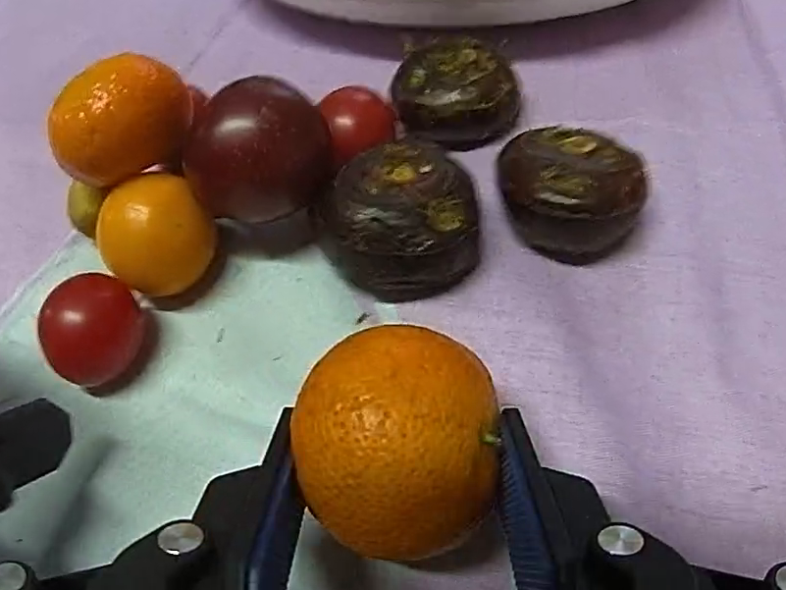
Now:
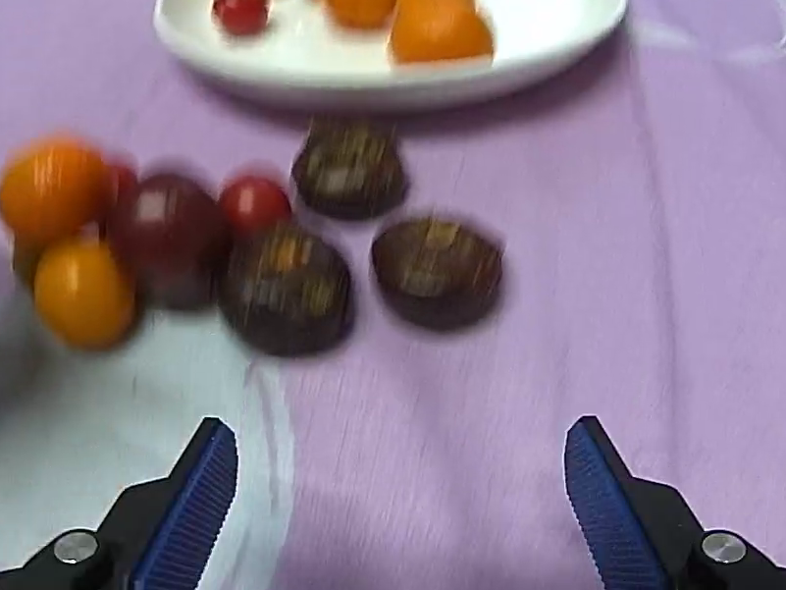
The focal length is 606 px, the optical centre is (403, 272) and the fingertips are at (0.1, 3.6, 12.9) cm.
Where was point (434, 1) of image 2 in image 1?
out of view
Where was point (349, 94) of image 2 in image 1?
[448, 6]
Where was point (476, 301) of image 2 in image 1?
[620, 223]
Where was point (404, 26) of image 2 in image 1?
out of view
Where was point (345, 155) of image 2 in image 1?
[454, 67]
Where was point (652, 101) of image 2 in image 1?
[760, 19]
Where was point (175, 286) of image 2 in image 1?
[268, 217]
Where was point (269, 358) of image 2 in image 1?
[384, 302]
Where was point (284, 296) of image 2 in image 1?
[405, 219]
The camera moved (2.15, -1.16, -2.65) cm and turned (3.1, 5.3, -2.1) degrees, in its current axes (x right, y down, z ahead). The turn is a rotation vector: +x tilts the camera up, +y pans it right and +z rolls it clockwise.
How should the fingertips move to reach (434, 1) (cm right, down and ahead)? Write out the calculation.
Match in image 1: out of view, so can't triangulate
Depth: about 23.5 cm
Right of the camera: about 1.3 cm
Down from the camera: about -11.3 cm
Offset = (right, down, depth) - fingertips = (1.3, -11.3, 23.5) - (0.1, 3.6, 12.9) = (1.2, -14.9, 10.6) cm
Would the fingertips close on that exact spot? no
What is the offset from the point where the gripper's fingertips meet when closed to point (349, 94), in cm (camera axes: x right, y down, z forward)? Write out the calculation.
Match in image 1: (448, 6)
Lens distortion: too large to triangulate
Depth: about 22.5 cm
Right of the camera: about -2.0 cm
Down from the camera: about -6.8 cm
Offset = (right, down, depth) - fingertips = (-2.0, -6.8, 22.5) - (0.1, 3.6, 12.9) = (-2.1, -10.4, 9.6) cm
Would the fingertips close on that exact spot? no
